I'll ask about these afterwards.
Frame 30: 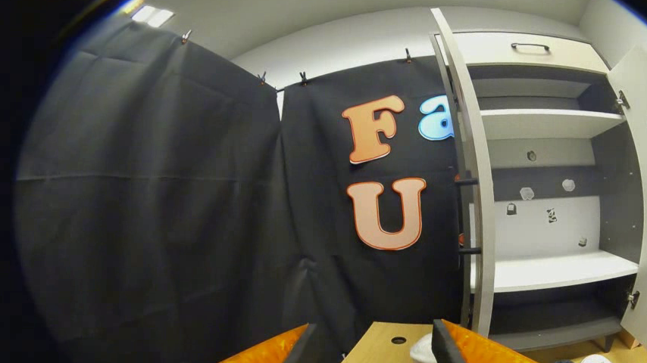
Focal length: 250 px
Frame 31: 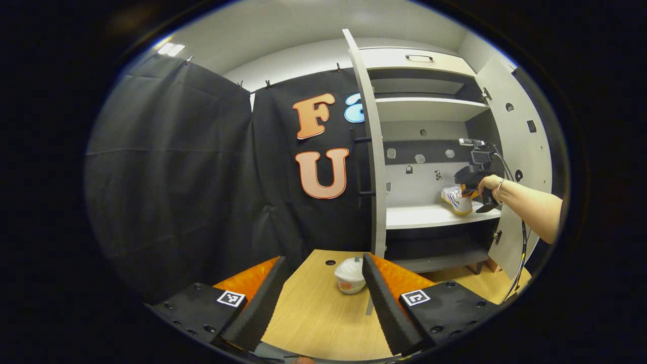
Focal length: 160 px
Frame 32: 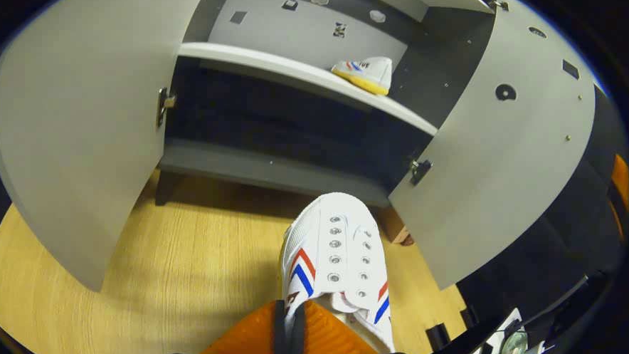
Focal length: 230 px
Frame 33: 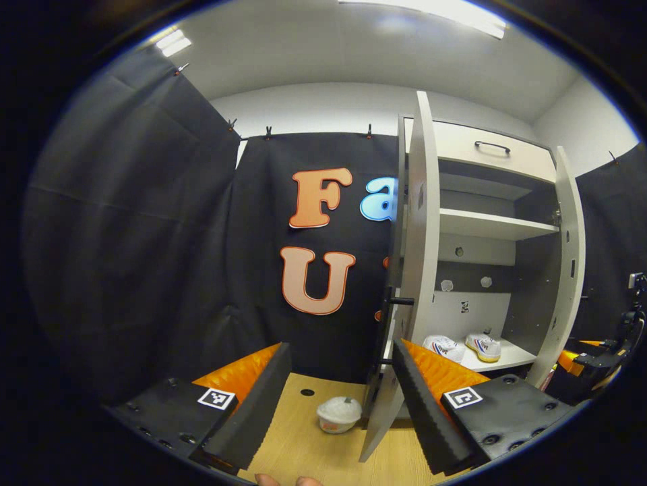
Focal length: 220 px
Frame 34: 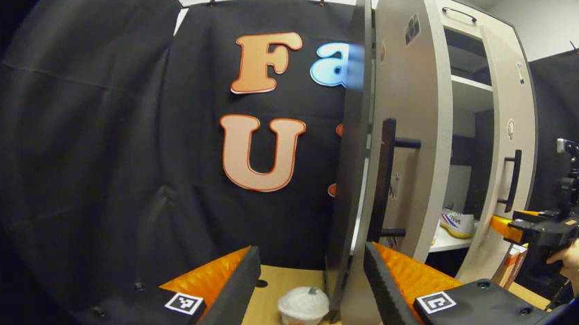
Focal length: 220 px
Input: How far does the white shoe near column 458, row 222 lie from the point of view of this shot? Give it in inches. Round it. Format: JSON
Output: {"value_in": 17}
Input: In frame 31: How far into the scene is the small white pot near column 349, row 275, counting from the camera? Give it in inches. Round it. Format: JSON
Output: {"value_in": 18}
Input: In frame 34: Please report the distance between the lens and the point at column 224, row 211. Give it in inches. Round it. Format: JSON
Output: {"value_in": 32}
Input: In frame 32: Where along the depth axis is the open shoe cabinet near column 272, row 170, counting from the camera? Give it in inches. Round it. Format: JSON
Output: {"value_in": 16}
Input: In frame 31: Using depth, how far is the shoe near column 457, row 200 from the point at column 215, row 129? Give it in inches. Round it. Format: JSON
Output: {"value_in": 44}
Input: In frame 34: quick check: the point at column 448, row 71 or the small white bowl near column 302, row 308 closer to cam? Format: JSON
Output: {"value": "point at column 448, row 71"}
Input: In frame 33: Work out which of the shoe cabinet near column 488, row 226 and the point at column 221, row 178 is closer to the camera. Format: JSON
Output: {"value": "shoe cabinet near column 488, row 226"}
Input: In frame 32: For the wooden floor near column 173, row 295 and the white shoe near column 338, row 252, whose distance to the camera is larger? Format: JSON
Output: {"value": "wooden floor"}
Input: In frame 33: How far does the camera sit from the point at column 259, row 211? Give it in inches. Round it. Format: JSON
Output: {"value_in": 37}
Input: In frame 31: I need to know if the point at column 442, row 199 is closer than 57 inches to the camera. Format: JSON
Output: {"value": true}
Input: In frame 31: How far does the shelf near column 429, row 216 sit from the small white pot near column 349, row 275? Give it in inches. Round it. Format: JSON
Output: {"value_in": 14}
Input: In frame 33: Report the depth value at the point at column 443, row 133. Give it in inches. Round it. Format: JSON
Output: {"value_in": 19}
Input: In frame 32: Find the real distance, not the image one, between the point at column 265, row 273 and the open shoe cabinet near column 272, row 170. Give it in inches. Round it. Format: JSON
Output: {"value_in": 8}
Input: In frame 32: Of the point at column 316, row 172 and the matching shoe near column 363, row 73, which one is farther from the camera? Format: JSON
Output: {"value": "point at column 316, row 172"}
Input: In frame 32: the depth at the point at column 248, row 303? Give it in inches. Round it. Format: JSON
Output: {"value_in": 11}
